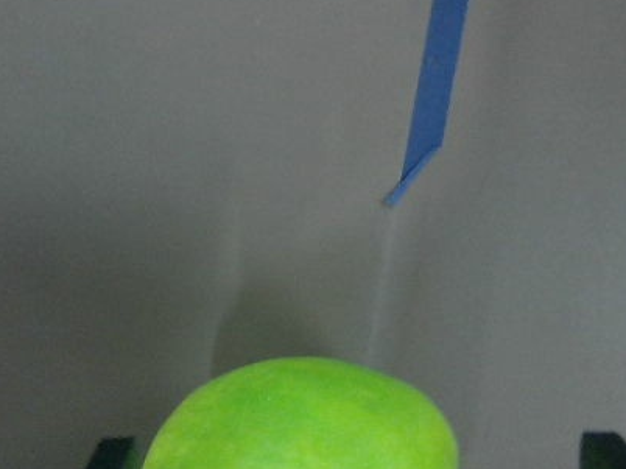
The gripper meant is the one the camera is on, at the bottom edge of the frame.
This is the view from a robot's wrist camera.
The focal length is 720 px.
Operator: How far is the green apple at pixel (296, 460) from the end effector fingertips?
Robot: About 1.4 centimetres
